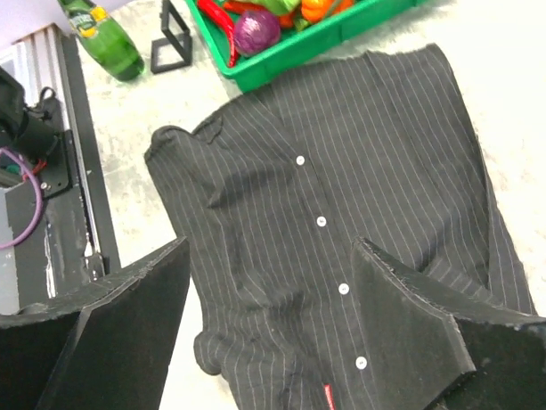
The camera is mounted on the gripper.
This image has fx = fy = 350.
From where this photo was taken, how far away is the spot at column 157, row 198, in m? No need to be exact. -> That's 0.52 metres.
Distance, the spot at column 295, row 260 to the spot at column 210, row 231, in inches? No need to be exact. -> Around 5 inches, point to point.
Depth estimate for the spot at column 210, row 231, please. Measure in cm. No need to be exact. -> It's roughly 47 centimetres from the lens.
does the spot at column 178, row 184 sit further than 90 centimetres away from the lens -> No
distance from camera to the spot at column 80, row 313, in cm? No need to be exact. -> About 7 centimetres from the camera.
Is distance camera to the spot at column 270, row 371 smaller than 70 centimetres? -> Yes
